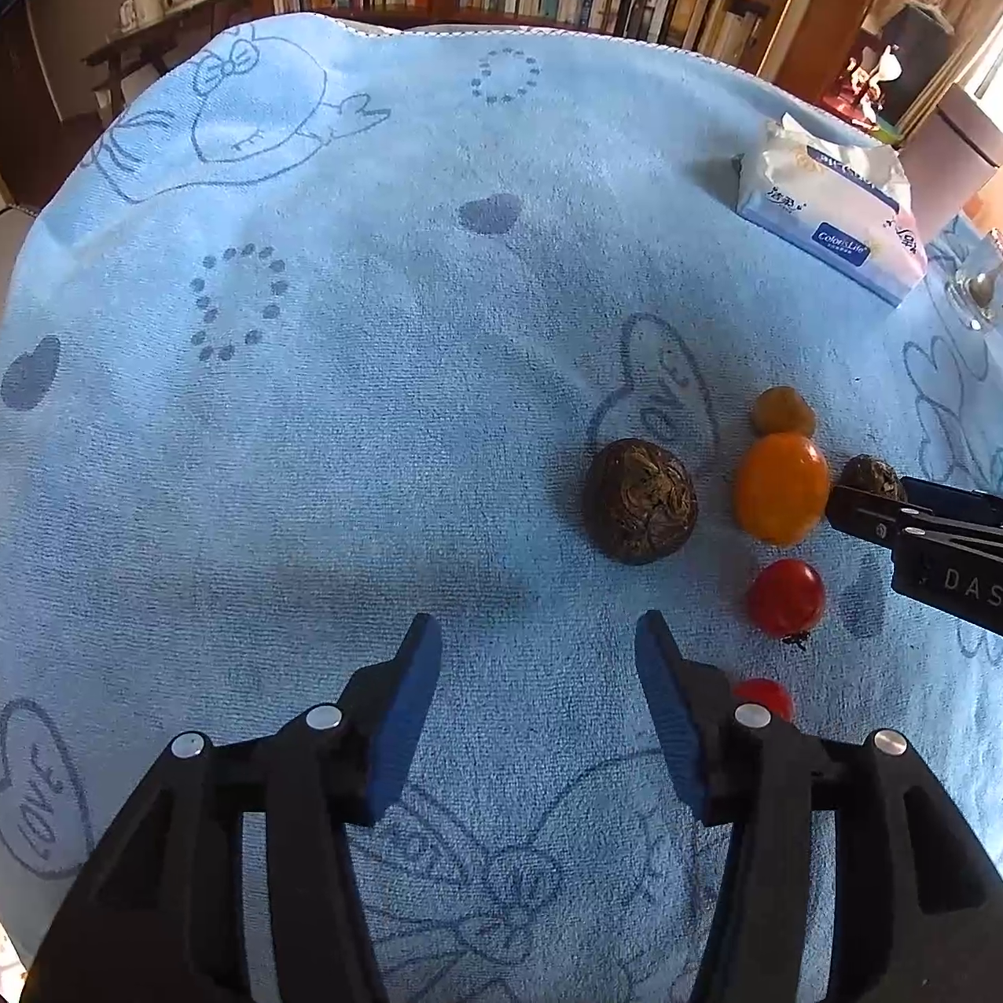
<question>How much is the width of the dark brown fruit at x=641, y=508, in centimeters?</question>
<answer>3.9 centimeters</answer>
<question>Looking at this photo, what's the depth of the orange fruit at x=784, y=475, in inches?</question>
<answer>6.1 inches</answer>
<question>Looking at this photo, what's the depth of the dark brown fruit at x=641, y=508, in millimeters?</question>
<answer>151 millimeters</answer>
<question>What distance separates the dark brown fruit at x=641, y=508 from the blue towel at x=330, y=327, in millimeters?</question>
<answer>140 millimeters</answer>
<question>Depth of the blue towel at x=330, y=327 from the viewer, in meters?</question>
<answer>0.175 meters</answer>
